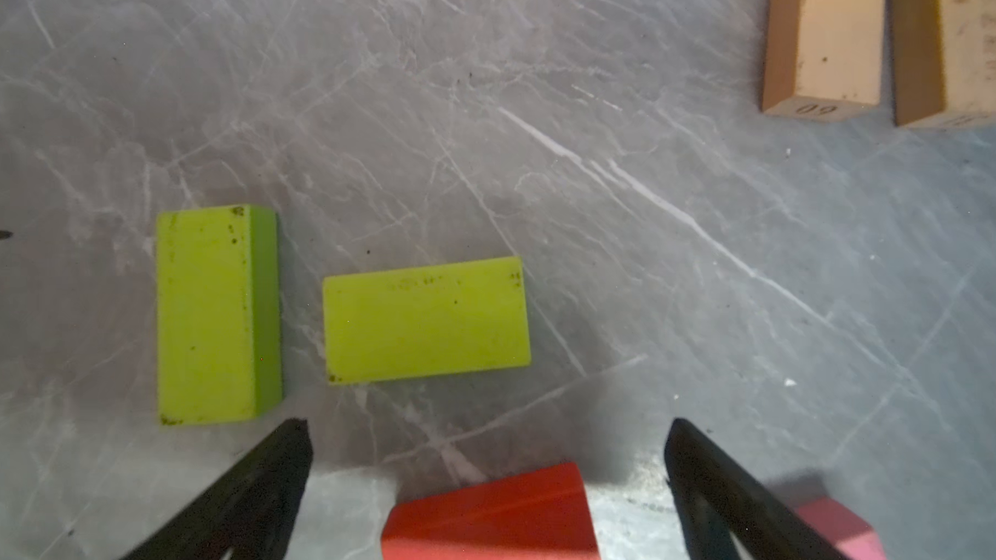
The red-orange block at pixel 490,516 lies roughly 2.8 centimeters from the fingertips.
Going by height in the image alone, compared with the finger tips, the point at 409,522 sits lower.
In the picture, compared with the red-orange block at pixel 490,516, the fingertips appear higher.
